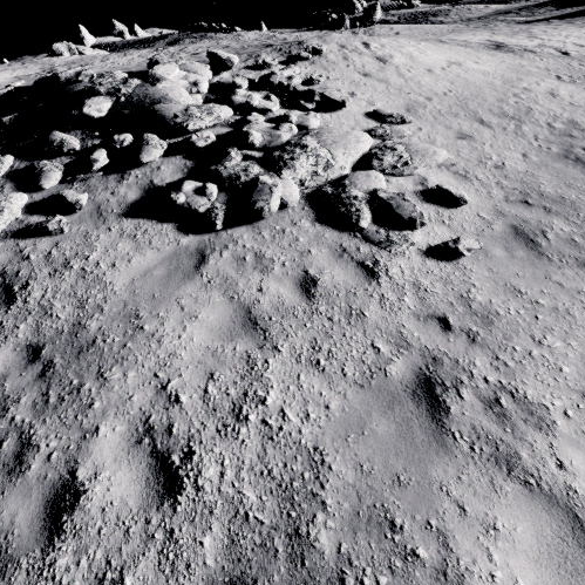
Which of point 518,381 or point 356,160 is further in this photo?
point 356,160

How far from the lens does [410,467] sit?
13.1ft

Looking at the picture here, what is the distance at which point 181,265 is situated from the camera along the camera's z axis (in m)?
6.27

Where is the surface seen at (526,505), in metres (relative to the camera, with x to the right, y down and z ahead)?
(2.20, 2.01, 3.71)

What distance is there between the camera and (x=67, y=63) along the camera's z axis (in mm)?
24903

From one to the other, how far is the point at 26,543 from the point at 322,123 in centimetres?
1002

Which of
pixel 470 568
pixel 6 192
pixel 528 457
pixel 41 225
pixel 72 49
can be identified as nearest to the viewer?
pixel 470 568

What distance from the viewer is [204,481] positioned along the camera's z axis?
12.8ft

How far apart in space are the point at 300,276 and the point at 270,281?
0.51 metres

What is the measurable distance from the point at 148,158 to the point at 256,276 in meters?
4.26

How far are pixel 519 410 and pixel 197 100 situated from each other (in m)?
10.0

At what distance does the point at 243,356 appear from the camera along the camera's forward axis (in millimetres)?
5016

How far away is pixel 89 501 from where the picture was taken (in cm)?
369

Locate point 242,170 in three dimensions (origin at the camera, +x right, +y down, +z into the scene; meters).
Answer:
(-1.06, -2.52, 7.66)

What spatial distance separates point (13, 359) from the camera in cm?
504

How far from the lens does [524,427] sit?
4.37 m

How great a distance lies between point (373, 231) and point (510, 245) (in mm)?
2406

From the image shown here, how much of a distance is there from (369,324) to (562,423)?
2411mm

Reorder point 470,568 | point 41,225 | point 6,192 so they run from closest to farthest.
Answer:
point 470,568
point 41,225
point 6,192

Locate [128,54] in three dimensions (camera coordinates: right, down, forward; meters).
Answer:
(-12.32, -17.80, 27.11)

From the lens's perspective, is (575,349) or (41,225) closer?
(575,349)

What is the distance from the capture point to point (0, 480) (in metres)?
3.87

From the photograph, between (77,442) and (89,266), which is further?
(89,266)
